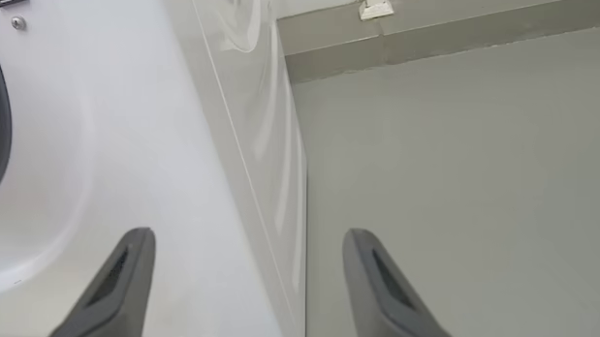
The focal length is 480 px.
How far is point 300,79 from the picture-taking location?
1.15 m

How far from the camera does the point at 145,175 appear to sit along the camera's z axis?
32.4 cm

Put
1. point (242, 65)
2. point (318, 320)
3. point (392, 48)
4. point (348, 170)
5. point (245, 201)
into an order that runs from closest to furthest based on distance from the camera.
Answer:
point (245, 201), point (242, 65), point (318, 320), point (348, 170), point (392, 48)

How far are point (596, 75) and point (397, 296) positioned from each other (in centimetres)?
99.9

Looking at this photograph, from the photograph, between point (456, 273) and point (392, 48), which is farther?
point (392, 48)

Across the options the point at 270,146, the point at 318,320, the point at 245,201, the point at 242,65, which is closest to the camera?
the point at 245,201

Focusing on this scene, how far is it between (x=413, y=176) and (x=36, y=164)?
59.3 centimetres

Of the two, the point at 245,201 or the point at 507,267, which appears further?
the point at 507,267

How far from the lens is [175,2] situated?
0.902ft

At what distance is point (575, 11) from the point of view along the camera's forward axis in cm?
105.5

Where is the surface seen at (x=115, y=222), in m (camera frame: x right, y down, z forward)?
(-0.143, 0.041, 0.351)

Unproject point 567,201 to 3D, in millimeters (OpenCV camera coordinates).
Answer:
(357, 47, 694)

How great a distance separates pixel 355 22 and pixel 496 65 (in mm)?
341

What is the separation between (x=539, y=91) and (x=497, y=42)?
21.5 cm

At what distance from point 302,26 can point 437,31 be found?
337mm

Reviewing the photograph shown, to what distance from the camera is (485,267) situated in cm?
62.7

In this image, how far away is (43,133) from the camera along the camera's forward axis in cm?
32.6

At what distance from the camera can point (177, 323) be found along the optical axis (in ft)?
1.40

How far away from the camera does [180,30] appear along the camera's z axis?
0.28 m

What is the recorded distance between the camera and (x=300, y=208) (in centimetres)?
68.1

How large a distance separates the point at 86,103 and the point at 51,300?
0.735ft

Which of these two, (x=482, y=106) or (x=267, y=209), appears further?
(x=482, y=106)

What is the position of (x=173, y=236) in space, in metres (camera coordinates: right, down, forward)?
(-0.100, 0.053, 0.359)
